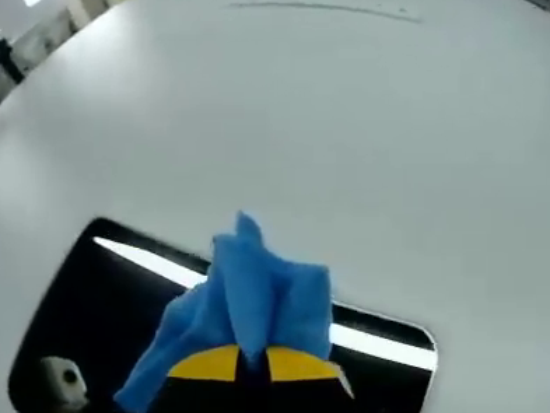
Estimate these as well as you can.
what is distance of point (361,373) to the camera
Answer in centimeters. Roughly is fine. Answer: 12 centimeters.
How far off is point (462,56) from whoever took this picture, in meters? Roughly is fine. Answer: 0.26 meters.
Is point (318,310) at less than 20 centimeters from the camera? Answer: Yes.
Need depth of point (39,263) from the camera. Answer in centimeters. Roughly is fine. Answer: 17 centimeters.
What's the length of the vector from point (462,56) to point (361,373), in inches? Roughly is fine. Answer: 13 inches.
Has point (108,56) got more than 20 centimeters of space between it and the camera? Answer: Yes.
